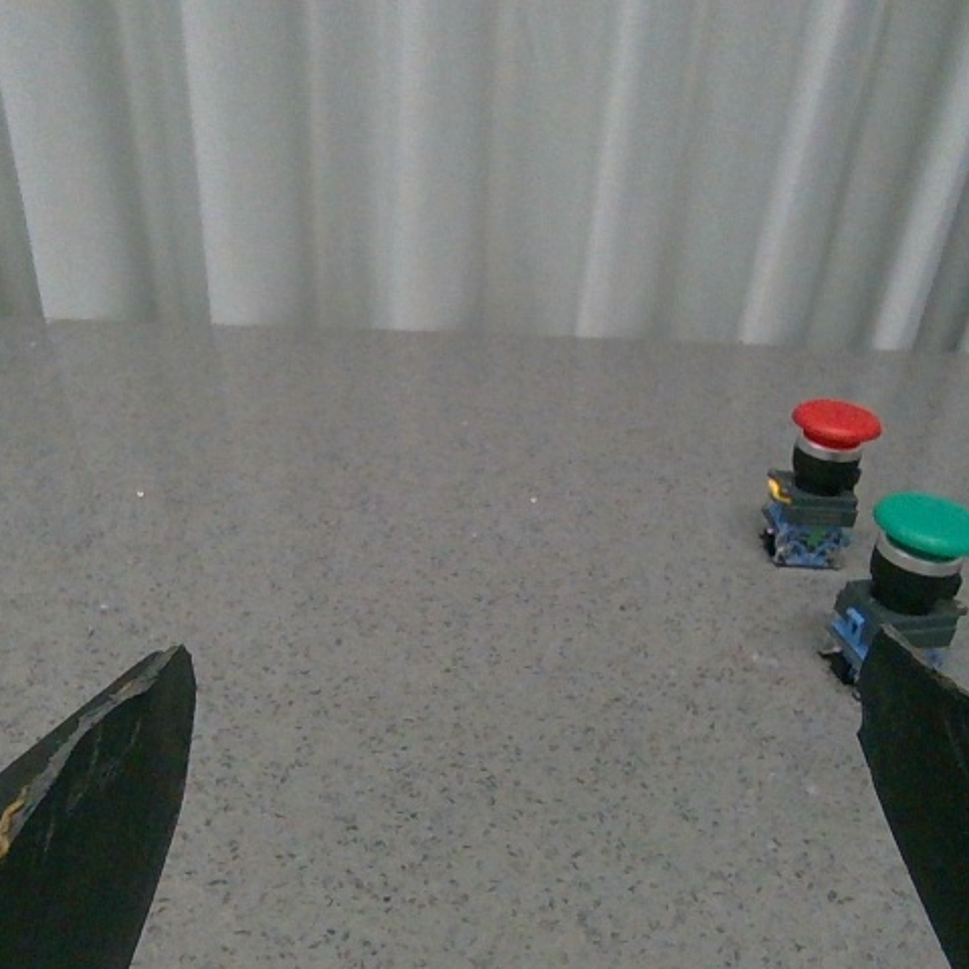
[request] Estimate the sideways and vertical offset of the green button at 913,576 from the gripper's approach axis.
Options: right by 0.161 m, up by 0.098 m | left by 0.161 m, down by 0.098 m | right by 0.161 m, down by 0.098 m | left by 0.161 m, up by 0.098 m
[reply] right by 0.161 m, down by 0.098 m
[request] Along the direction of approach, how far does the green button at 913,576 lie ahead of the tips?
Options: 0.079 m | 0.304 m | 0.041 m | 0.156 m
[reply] 0.156 m
